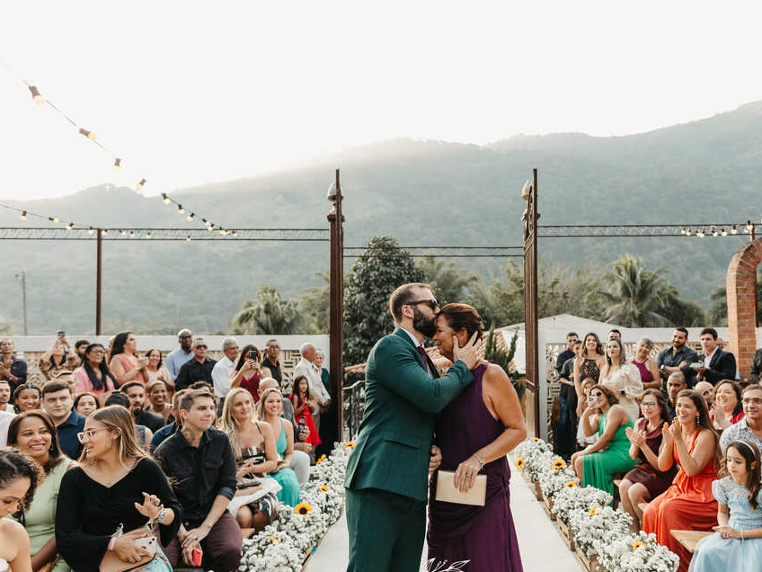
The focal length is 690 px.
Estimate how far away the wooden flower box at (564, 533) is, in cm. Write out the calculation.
Edges: (558, 520), (574, 551)
Physical span ≈ 29.6 cm
Apparent span = √((574 - 558)² + (551 - 520)²) = 35 px
Depth = focal length × physical span / apparent span = 690 × 29.6 / 35 = 583.5 cm
